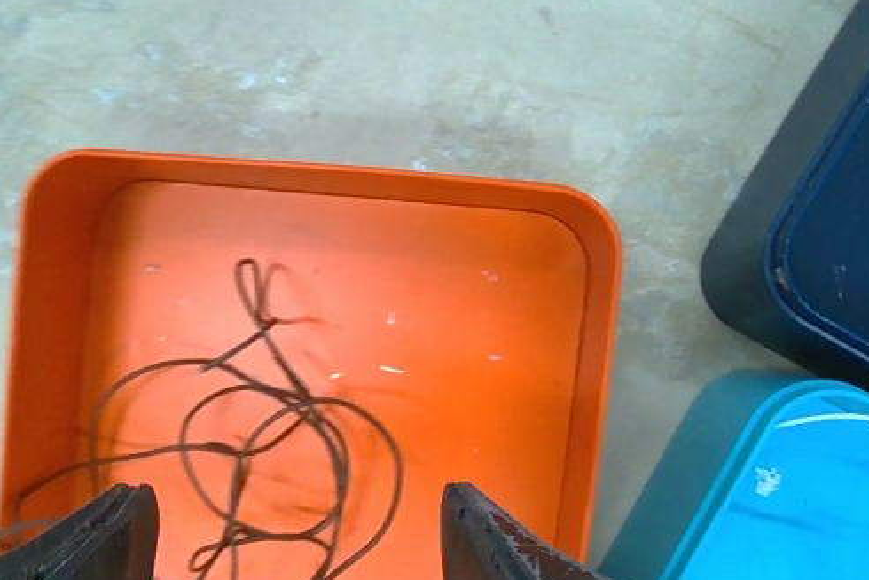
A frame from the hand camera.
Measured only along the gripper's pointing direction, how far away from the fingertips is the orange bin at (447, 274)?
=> That'd be 13.0cm.
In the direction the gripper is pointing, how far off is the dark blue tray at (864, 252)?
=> 12.2cm more.
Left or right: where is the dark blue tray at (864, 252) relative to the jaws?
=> The answer is right.
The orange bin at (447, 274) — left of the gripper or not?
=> No.
